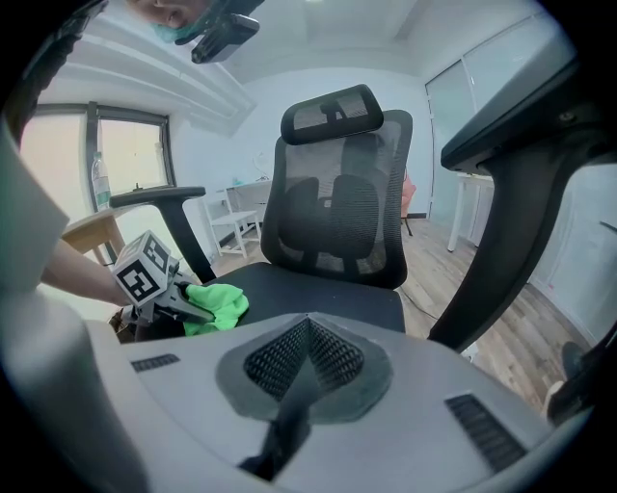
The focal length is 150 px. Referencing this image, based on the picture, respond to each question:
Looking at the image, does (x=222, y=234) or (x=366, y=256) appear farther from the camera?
(x=222, y=234)

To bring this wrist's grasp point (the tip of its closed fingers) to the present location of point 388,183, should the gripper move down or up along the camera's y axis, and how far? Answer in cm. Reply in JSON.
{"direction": "up", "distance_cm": 20.9}

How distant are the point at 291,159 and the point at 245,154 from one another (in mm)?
2103

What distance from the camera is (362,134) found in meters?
0.385

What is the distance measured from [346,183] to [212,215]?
5.794 feet

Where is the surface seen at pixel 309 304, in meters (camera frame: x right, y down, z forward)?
(0.003, 0.137, 0.306)

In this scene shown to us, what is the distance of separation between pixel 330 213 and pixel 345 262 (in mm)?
152

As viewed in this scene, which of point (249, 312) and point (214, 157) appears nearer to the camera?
point (249, 312)

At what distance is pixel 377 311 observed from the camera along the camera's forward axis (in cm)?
26.1

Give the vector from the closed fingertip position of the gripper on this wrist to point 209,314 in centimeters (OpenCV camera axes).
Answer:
(-17.8, 8.1, 12.0)

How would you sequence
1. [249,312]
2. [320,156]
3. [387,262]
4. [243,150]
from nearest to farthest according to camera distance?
[249,312], [387,262], [320,156], [243,150]

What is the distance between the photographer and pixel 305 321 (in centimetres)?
9.4

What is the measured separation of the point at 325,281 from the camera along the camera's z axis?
15.55 inches

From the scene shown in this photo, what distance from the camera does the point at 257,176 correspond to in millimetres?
2014

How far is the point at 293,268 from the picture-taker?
20.47 inches

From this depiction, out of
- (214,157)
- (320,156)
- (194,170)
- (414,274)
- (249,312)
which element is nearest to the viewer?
(249,312)

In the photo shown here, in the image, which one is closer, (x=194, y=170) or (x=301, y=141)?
(x=301, y=141)

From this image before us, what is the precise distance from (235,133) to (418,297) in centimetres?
306.1

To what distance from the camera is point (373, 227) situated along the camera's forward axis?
1.174 ft

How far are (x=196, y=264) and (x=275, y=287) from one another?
0.829 feet

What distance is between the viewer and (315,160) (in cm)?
45.8

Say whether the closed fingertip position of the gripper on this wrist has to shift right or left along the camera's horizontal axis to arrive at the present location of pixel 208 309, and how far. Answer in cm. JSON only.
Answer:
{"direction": "left", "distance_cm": 18.1}

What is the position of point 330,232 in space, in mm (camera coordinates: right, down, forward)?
(64, -30, 426)

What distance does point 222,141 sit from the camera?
1764 mm

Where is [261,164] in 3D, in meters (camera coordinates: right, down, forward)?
(-0.655, -1.103, 1.854)

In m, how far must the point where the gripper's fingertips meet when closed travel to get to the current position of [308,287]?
0.271

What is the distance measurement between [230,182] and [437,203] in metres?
3.378
